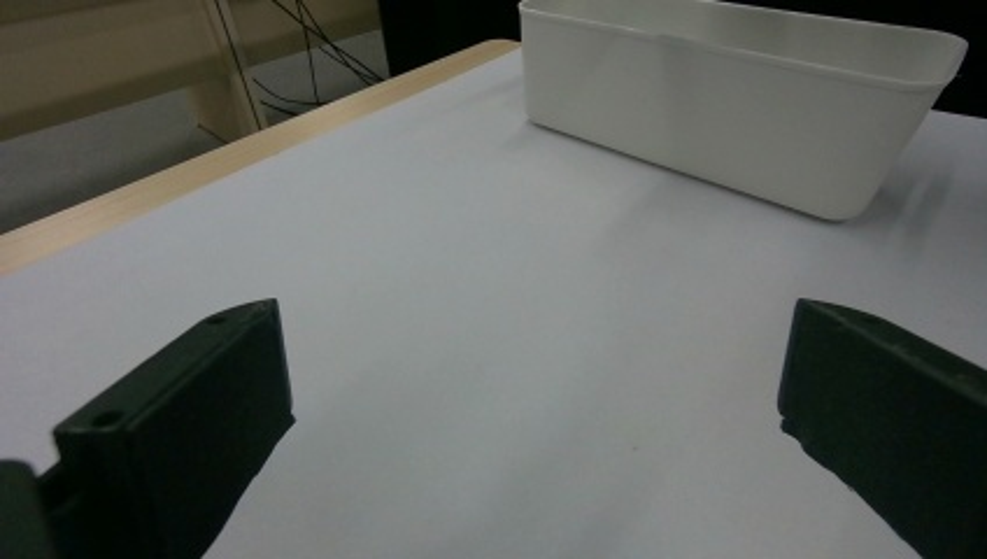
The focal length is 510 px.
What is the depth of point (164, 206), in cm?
36.1
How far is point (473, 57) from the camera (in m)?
0.615
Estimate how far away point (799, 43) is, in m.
0.361
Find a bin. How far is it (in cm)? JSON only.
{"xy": [725, 105], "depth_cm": 32.2}
